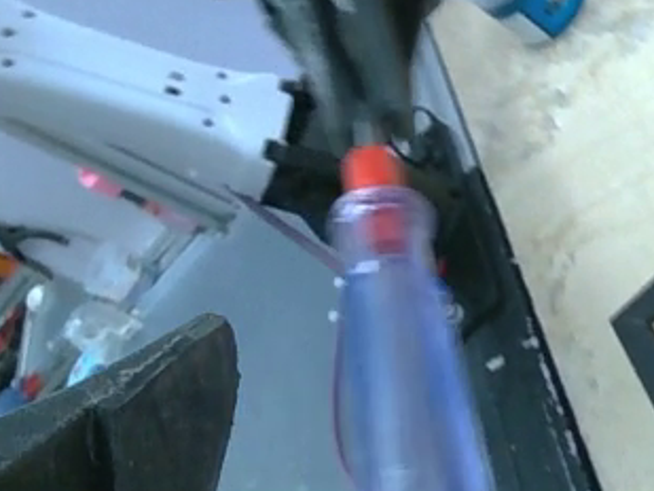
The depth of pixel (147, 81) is 0.56 meters.
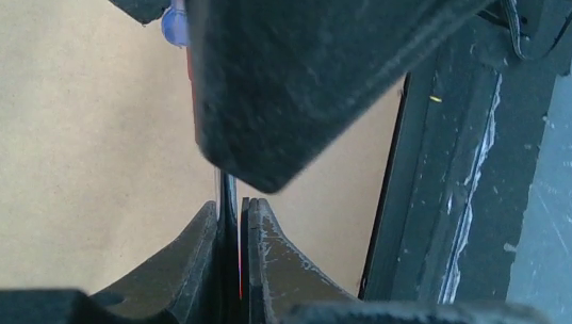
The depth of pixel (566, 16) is 0.37 meters.
